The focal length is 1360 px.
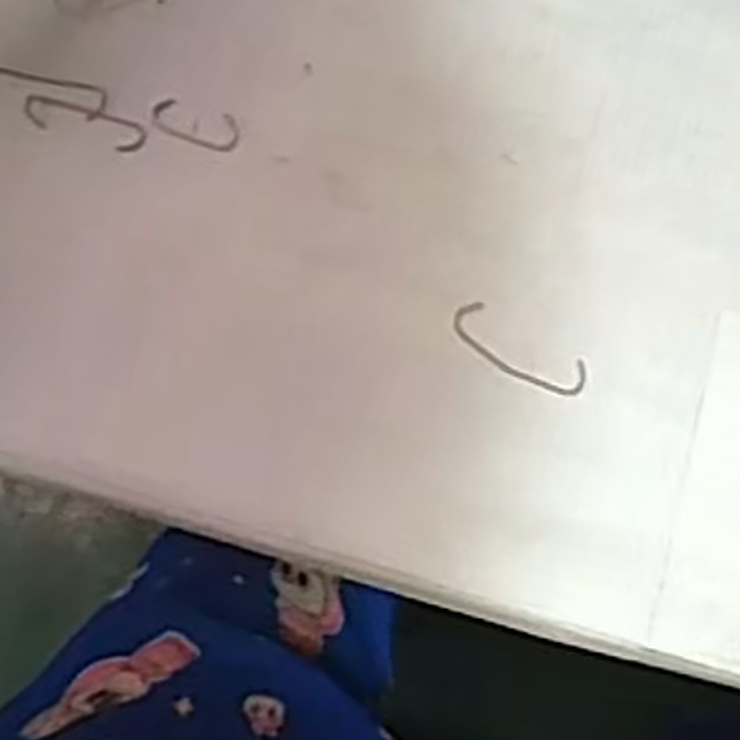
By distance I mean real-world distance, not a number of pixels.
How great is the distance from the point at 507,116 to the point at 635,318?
0.271ft

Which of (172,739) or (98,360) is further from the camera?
(172,739)

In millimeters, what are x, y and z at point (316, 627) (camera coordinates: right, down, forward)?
(-23, 116, 617)

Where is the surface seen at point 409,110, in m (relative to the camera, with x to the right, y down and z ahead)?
(0.014, -0.089, 0.466)

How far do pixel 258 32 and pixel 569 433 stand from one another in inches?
6.80

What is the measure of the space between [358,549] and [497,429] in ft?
0.20

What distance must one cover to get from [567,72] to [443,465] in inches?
5.67

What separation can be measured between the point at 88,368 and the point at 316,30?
0.450 feet

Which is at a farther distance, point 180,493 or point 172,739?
point 172,739

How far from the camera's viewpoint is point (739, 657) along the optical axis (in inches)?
17.64

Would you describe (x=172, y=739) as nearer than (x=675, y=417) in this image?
No

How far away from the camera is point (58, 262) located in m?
0.46

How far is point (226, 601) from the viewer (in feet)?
1.99

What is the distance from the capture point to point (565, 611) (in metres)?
0.45

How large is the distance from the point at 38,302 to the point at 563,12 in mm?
204

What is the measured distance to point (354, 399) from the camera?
45.5 cm

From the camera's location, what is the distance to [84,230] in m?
0.46

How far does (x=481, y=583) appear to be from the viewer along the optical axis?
1.484 feet

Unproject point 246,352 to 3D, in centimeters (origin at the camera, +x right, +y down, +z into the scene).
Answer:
(-4.0, -0.6, 45.6)

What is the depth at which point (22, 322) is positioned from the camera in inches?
17.84

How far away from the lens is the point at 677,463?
456 mm
